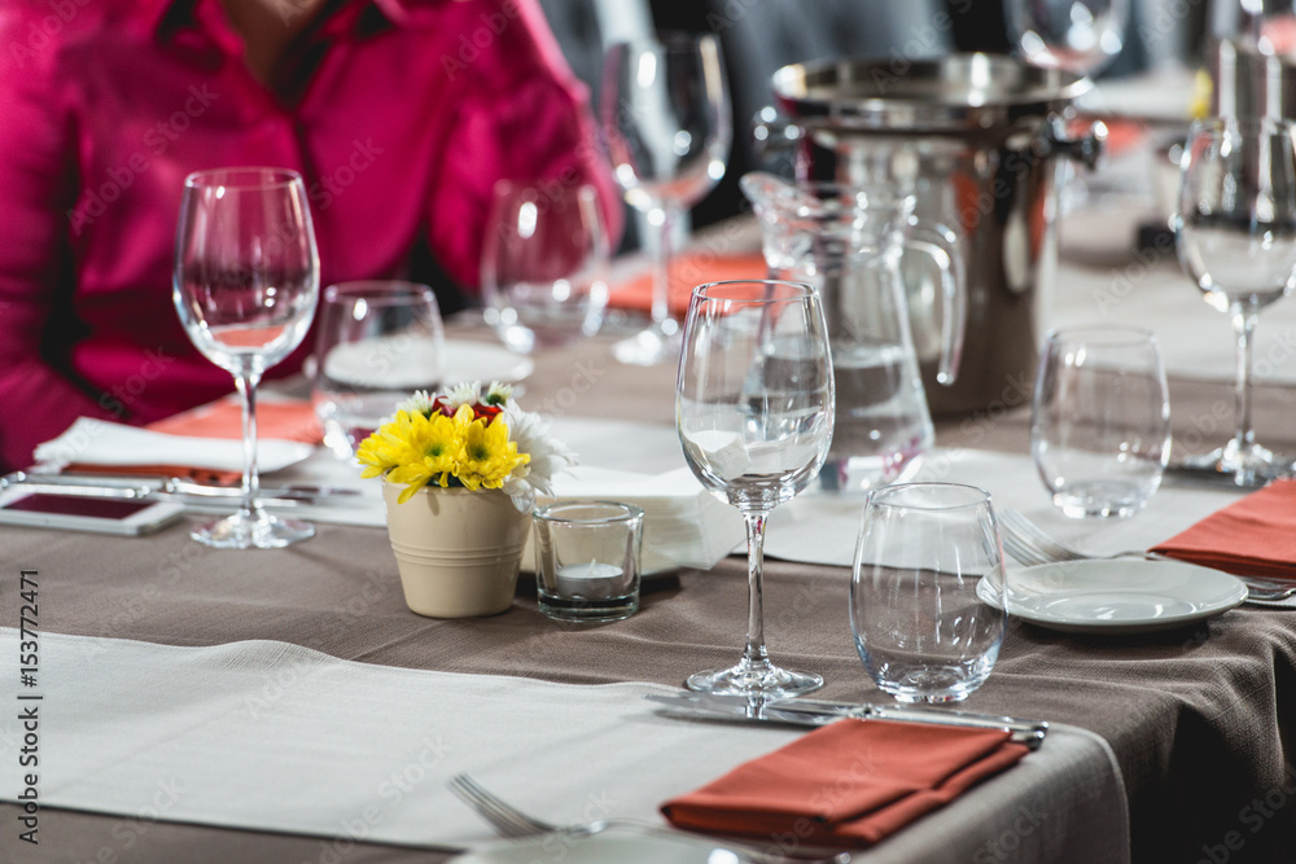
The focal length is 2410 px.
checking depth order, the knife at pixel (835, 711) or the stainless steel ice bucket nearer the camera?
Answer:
the knife
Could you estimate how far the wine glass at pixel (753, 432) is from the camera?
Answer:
approx. 44.9 in
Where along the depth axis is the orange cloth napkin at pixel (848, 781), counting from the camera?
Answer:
approx. 40.9 in
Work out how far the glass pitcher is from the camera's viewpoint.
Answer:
approx. 58.0 in
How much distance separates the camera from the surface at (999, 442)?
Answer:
approx. 63.2 in
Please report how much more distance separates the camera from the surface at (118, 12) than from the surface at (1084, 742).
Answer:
approx. 40.4 in
